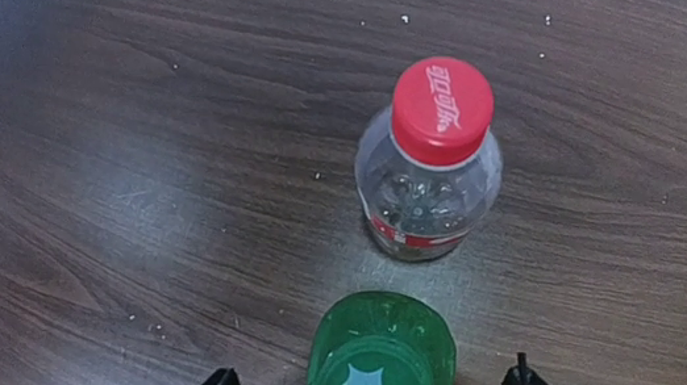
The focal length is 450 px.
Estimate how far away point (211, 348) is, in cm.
25.5
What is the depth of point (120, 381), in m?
0.25
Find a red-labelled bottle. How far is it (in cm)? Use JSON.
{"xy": [429, 155], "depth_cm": 13.1}
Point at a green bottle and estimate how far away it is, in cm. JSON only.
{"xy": [382, 350], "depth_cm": 10.4}
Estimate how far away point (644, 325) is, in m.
0.24
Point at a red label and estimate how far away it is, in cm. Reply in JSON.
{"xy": [406, 238], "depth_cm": 18.4}
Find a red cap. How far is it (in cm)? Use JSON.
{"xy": [444, 96], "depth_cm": 12.5}
